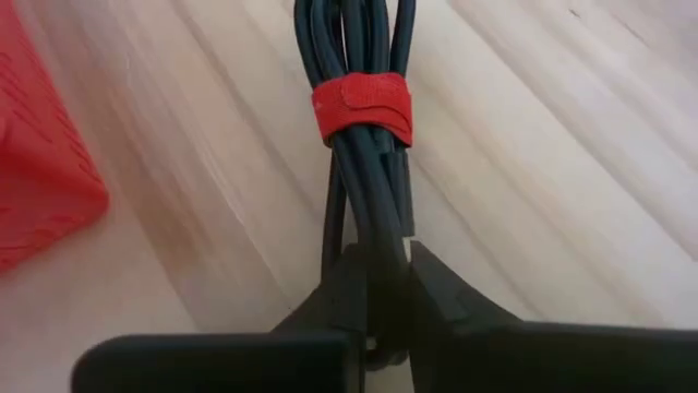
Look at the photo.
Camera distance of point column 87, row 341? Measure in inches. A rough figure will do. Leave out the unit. 4
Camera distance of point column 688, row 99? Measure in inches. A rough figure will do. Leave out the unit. 5
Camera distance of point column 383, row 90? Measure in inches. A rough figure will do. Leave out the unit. 4
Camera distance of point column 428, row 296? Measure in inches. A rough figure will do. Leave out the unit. 3
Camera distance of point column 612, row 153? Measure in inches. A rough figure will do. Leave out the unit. 5
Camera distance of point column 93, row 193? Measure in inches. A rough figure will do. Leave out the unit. 4
